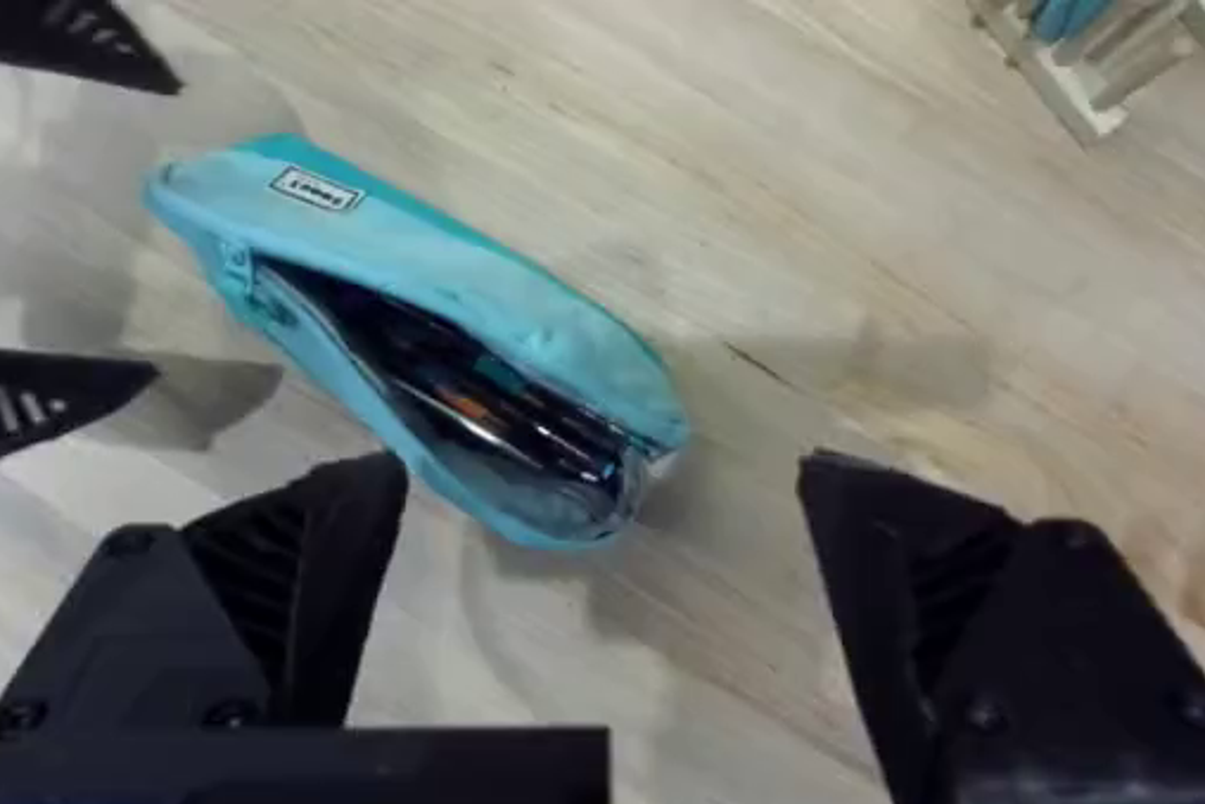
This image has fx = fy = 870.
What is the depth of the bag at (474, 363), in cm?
35.7
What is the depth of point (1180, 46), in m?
0.38
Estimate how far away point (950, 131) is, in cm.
38.4
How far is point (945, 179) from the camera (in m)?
0.39
